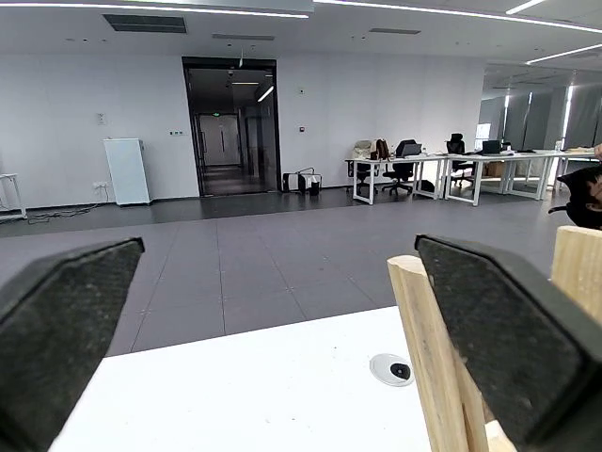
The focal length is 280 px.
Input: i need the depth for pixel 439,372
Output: 167 mm
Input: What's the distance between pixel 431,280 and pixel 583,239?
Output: 210 mm
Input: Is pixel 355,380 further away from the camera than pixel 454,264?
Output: yes
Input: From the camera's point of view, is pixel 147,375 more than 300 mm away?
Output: yes
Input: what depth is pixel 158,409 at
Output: 355 mm
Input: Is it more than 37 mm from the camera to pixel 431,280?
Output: yes
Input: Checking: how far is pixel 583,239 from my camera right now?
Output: 211 mm
